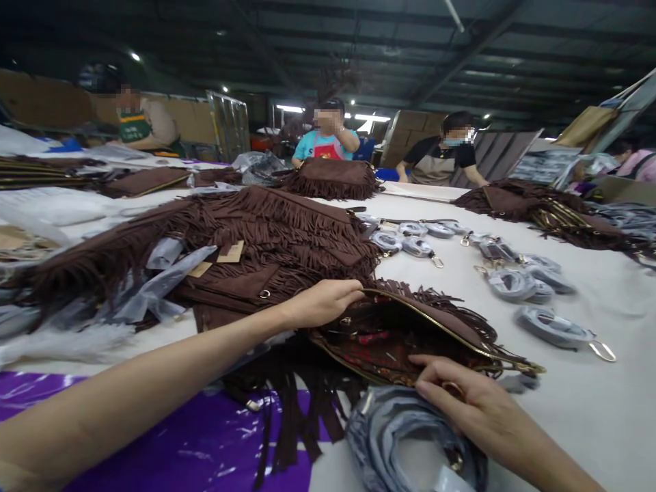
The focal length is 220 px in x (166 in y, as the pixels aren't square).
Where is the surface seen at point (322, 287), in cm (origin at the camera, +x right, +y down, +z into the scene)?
(-0.7, 7.4, 28.6)

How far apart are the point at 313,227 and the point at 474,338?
395mm

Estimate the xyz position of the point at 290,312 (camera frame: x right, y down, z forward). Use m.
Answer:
(-0.043, 0.102, 0.249)

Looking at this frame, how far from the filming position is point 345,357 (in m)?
0.284

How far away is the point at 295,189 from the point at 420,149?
127.8cm

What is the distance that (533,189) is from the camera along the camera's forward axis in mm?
1020

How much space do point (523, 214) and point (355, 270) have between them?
1035 millimetres

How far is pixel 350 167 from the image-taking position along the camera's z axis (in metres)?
0.984

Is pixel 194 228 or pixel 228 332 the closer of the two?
pixel 228 332

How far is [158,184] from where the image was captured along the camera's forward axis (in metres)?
0.824

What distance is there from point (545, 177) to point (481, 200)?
1900 mm

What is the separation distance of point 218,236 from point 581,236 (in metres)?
1.276

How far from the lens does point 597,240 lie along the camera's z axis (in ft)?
2.736

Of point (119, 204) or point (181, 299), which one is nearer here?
point (181, 299)

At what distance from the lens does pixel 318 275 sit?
428 mm

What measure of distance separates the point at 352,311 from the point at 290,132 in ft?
2.329

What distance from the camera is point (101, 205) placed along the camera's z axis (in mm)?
628

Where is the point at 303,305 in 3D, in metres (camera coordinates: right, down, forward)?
(-0.029, 0.095, 0.259)

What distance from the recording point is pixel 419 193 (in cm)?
126.4

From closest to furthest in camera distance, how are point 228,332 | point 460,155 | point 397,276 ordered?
point 228,332, point 397,276, point 460,155

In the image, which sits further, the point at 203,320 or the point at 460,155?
the point at 460,155

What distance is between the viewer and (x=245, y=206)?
48.3 cm

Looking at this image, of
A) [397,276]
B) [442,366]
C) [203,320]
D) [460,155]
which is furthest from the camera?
[460,155]
